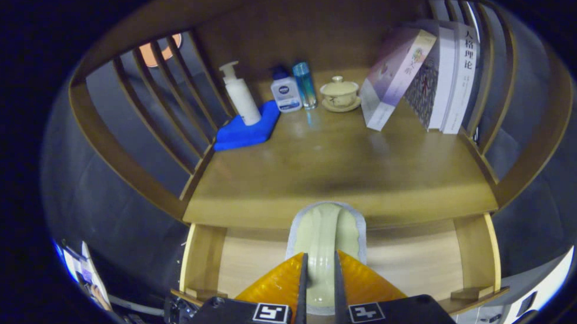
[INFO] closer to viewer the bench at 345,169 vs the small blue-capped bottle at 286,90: The bench
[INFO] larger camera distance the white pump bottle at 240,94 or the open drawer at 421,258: The white pump bottle
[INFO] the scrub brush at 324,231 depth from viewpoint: 5 inches
